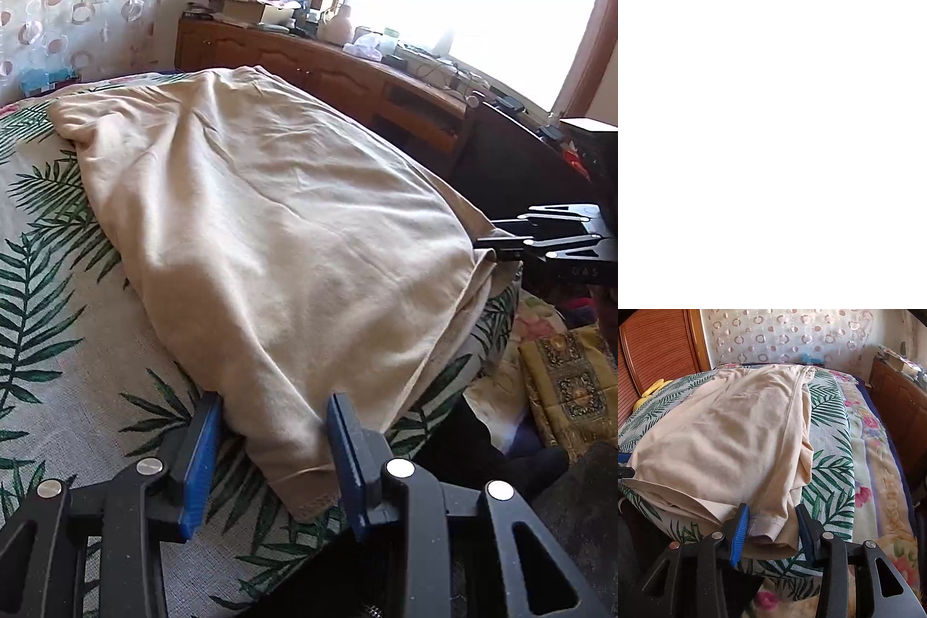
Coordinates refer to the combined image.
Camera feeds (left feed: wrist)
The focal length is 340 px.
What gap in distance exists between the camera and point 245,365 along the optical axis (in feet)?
0.37

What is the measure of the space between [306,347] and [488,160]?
2.785 feet

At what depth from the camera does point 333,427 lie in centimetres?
10.1

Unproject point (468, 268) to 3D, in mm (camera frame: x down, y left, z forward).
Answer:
(-26, -100, 198)

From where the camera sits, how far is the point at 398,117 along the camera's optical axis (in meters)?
1.18

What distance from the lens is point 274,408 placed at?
0.355 feet

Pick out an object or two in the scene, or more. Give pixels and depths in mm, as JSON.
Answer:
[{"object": "beige garment", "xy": [274, 236], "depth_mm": 166}, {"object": "wooden cabinet", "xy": [340, 75], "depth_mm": 1208}]

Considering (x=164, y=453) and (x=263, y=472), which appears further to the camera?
(x=263, y=472)

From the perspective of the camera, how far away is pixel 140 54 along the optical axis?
1.48 metres

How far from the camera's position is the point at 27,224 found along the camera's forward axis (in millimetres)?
148

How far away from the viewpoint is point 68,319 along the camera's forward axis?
126 millimetres

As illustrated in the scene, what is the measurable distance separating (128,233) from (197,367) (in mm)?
76

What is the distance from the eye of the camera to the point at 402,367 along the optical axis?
0.14 m

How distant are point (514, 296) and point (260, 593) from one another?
28.1cm

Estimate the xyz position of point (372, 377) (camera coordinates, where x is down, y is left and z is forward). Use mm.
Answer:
(27, -25, 134)

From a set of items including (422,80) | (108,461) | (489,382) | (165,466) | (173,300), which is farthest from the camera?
(422,80)

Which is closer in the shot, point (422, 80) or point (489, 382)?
point (489, 382)

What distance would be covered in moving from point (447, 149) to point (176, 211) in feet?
4.13
